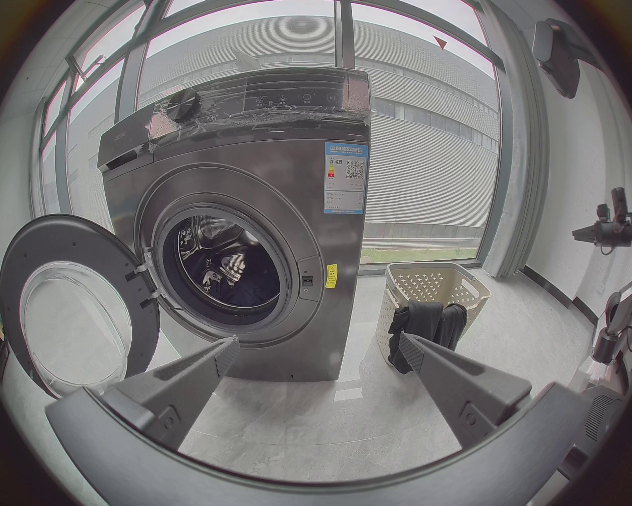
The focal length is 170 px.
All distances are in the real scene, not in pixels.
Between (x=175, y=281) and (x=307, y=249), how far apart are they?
1.160 ft

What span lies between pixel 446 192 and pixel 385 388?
1331 millimetres

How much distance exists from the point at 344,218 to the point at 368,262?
3.403 feet

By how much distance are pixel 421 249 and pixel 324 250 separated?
1.27m

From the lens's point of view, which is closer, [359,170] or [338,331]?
[359,170]

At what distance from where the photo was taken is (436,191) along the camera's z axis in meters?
1.05

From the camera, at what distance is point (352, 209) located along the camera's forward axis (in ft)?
0.89

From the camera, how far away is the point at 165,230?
0.27m

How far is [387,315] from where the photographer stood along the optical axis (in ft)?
1.93

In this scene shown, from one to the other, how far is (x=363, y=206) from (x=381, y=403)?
2.108 ft

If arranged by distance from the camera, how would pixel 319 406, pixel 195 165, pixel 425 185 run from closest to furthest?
pixel 195 165
pixel 319 406
pixel 425 185

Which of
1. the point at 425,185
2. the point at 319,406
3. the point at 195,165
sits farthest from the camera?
the point at 425,185

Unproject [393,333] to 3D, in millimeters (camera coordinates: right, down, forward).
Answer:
(245, 255, 480)

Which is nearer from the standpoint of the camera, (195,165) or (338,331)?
(195,165)

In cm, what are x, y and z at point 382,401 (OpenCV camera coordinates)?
(23.4, 51.8, 45.3)

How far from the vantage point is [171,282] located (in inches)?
13.21

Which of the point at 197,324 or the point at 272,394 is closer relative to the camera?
the point at 197,324

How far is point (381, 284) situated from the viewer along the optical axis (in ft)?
3.60

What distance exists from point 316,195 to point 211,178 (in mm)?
178

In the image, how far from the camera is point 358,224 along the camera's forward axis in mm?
283

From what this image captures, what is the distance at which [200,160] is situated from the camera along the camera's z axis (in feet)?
0.73

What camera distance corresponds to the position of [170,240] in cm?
31.8

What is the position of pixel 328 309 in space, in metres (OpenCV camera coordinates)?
(0.026, 0.124, 0.363)
